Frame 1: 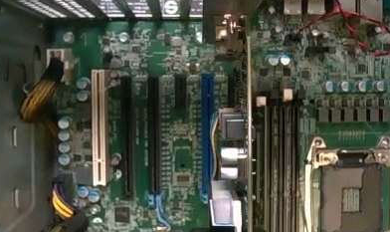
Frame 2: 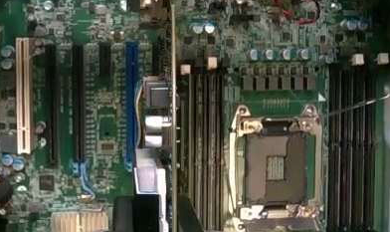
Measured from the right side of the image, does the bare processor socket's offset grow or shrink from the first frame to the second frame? grow
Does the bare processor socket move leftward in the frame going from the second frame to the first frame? no
